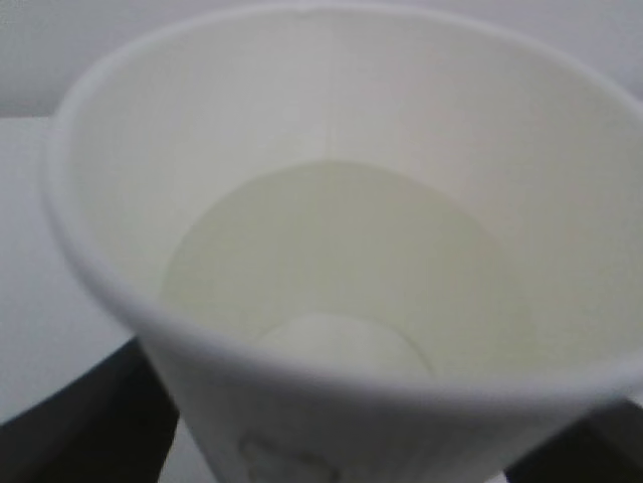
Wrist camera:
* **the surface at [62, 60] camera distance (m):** 0.293
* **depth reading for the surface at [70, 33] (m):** 0.284
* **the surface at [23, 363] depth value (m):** 0.162
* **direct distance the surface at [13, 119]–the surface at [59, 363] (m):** 0.177
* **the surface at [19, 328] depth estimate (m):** 0.173
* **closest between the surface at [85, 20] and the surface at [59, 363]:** surface at [59, 363]
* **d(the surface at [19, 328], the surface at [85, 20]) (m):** 0.186
